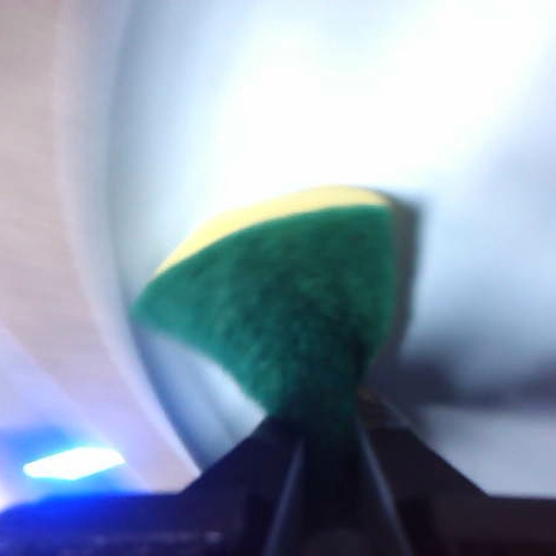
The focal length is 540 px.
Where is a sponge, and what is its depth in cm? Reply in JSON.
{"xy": [278, 288], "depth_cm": 14.1}
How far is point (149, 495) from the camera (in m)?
0.06
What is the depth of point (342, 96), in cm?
14.1
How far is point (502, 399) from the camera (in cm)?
16.6
